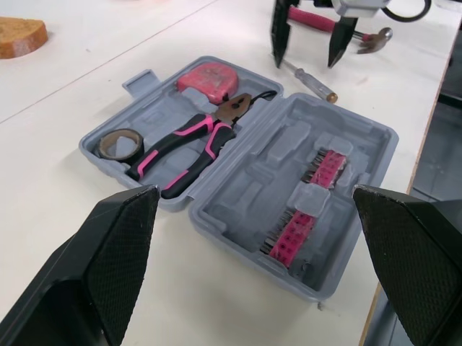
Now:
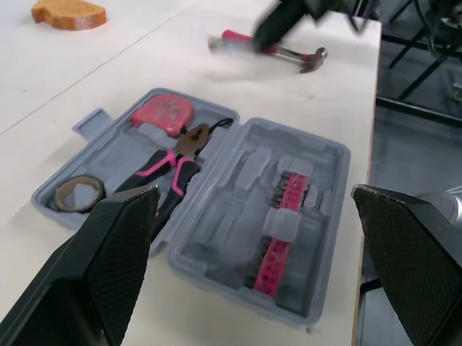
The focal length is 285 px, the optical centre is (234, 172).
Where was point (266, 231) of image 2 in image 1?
[292, 202]
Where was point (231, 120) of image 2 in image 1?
[274, 93]
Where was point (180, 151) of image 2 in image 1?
[218, 116]
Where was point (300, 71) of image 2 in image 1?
[358, 51]
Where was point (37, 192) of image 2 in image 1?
[84, 138]
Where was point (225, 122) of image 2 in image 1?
[268, 95]
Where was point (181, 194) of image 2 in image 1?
[213, 157]
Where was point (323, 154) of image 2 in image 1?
[367, 137]
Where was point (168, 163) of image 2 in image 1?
[205, 126]
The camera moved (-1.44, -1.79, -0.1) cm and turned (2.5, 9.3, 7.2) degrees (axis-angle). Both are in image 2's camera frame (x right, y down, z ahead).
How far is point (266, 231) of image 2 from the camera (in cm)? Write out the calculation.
Same point in image 1: (292, 202)
Lens distortion: small
With the camera's turn undone = (292, 202) rotated by (-2.5, -9.3, -7.2) degrees = (249, 209)
Shift in y = 209 - 231 = -22 px
Pixels from centre = 209 - 172 = 37 px
Depth = (focal length * move down - pixels from centre * move ahead) / shift = (285 * (-1.79) - 37 * (-0.1)) / (-22) = (-510.15 - (-3.7)) / (-22) = -506.45 / (-22) = 23.0 cm
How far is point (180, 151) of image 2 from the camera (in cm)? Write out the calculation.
Same point in image 1: (218, 116)
Lens distortion: small
With the camera's turn undone = (218, 116) rotated by (-2.5, -9.3, -7.2) degrees = (165, 133)
Shift in y = 133 - 151 = -18 px
Pixels from centre = 133 - 172 = -39 px
Depth = (focal length * move down - pixels from centre * move ahead) / shift = (285 * (-1.79) - (-39) * (-0.1)) / (-18) = (-510.15 - 3.9) / (-18) = -514.05 / (-18) = 28.6 cm
